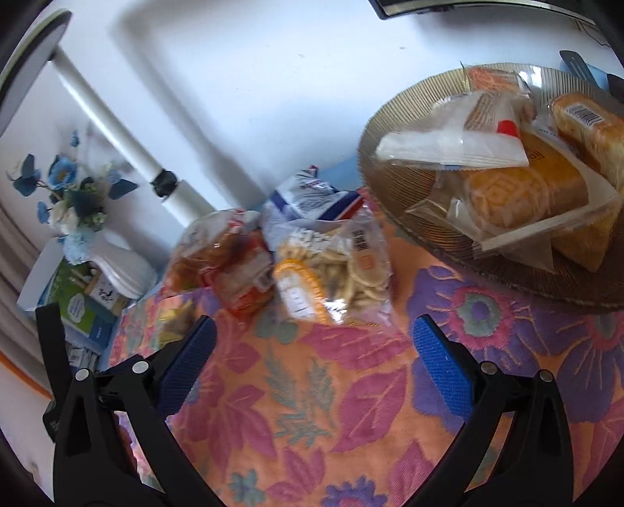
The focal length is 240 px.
What distance separates the spot at (238, 265) from the cracker bag at (335, 269) in cm?
=> approximately 11 cm
Where along the depth axis is the cracker bag at (335, 269), counting from the camera in cm?
=> approximately 14 cm
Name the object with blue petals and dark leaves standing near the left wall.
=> A flower arrangement
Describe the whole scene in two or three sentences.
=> A table covered with a bright orange floral cloth stands against a white wall, holding a ribbed brown bowl of wrapped bread and several small bags of snacks. A white pole slants across the upper left, near some blue flowers and a few boxes. Two black gripper fingers with blue pads reach in from the bottom of the view.
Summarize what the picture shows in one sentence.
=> The picture shows a gripper with blue pads in front of packaged snacks and a bowl of wrapped bread on a colorful floral tablecloth.
Are the camera and the ribbed brown bowl at (394, 113) more than 40 cm apart? (yes/no)
=> no
Camera distance of the spot at (238, 265) in cm?
=> approximately 21 cm
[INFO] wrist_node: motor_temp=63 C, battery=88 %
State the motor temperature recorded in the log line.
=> The motor temperature recorded is 63 C.
